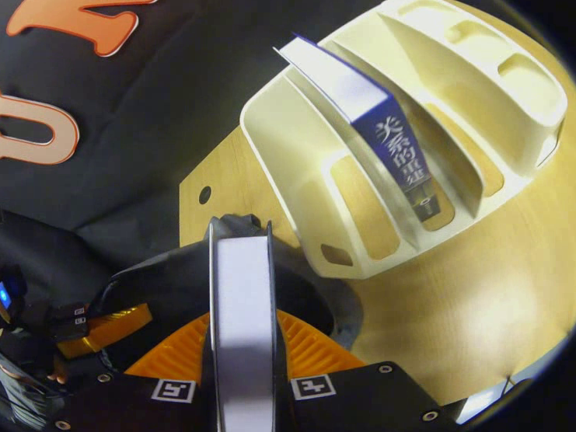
Q1. Camera distance of the spot at x=167, y=262, in cm? Digits only.
A1. 23.5

Q2. What's the depth of the spot at x=171, y=105 in this frame, in cm? Digits only.
A2. 49.1

Q3. Which is closest to the camera between the spot at x=108, y=346 and the spot at x=316, y=80?
A3. spot at x=316, y=80

